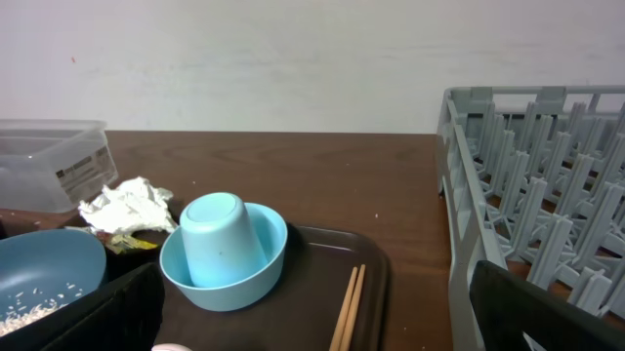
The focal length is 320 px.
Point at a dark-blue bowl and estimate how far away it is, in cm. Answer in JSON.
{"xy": [53, 259], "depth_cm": 34.5}
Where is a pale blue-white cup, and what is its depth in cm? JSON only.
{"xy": [225, 252], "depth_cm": 26.7}
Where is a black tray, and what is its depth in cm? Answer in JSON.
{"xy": [287, 322], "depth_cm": 27.4}
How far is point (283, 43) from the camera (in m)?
0.567
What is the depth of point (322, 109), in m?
0.616
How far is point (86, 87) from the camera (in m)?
0.707
